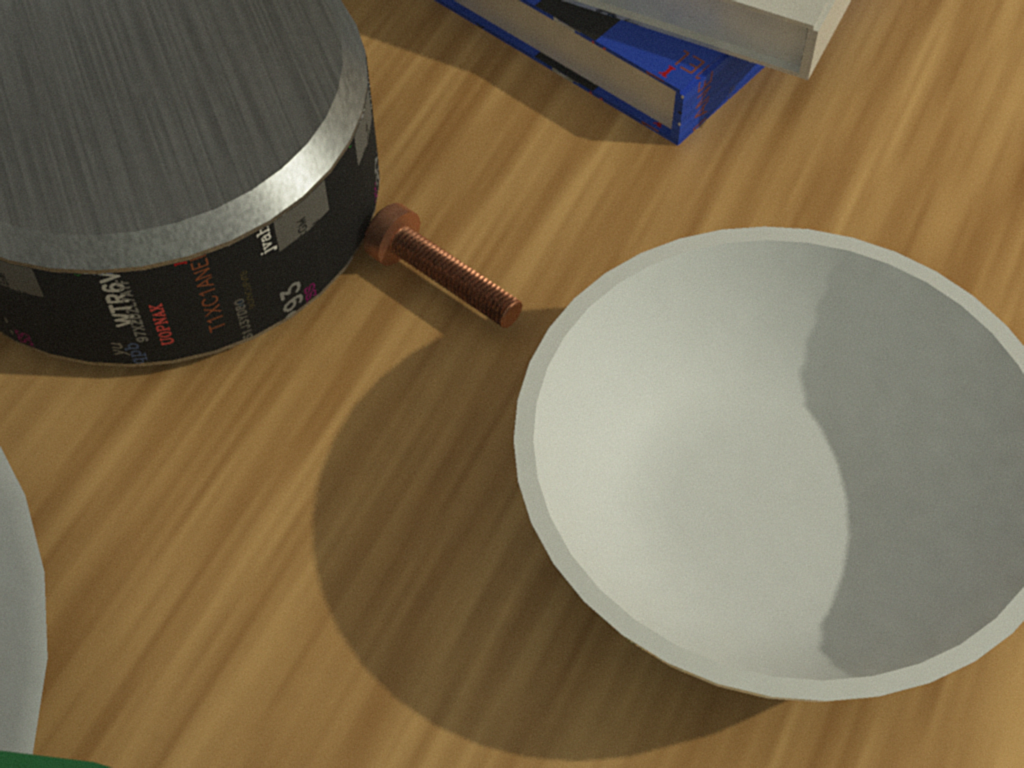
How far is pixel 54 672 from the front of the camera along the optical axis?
0.768ft

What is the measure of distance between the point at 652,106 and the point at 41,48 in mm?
117

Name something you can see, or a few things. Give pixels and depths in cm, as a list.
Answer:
- bowl (783, 463): 25.1 cm

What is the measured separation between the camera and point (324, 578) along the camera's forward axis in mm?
243

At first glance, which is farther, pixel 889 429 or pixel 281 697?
pixel 889 429

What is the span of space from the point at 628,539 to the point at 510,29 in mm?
126

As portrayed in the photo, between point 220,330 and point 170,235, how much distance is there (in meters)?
0.024

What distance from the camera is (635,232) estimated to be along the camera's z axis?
0.285m

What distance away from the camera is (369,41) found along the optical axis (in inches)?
12.44

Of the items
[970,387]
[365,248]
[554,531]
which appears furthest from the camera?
[365,248]

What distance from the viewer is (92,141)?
252 millimetres

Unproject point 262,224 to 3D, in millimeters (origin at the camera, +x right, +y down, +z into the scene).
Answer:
(-41, -26, 246)

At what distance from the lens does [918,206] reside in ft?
0.946

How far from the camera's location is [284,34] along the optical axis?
26.6 centimetres

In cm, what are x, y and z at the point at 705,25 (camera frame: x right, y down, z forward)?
(3.8, -7.0, 29.1)

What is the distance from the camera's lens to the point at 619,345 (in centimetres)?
25.0

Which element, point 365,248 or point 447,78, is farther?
point 447,78

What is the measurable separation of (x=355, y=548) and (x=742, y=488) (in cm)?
6.5
